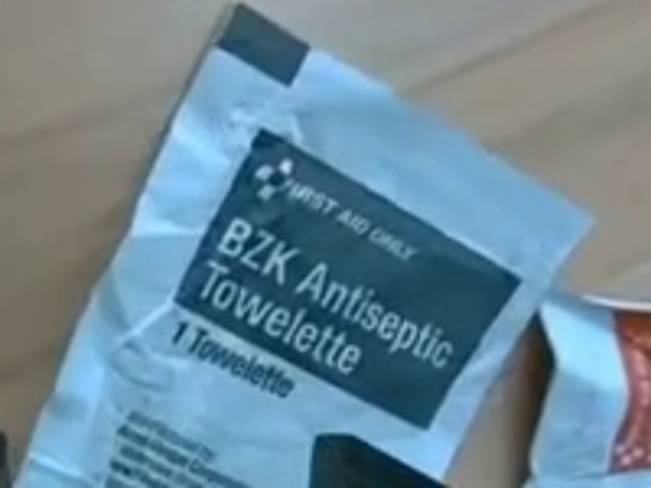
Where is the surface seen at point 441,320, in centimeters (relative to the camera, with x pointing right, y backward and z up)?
(1.1, -11.4, -0.8)

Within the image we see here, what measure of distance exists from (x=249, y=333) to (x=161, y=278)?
0.011m

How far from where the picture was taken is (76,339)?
96mm

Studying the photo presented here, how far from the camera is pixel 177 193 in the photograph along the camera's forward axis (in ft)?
0.319

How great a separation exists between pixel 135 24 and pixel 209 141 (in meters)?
0.013

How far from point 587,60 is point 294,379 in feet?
0.142

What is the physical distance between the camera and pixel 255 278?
0.103m

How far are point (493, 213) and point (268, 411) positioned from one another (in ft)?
0.100

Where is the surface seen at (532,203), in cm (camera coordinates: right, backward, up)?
(2.0, -11.7, 0.4)

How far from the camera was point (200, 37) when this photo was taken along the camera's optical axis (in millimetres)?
95

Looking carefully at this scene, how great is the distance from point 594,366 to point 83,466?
58mm

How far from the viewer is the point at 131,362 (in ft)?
0.323

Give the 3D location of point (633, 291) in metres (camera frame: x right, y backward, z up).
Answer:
(0.032, -0.126, -0.005)

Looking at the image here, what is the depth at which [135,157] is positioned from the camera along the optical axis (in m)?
0.095

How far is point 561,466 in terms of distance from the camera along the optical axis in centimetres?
12.7

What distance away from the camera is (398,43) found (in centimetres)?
10.5

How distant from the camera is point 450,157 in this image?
111 mm
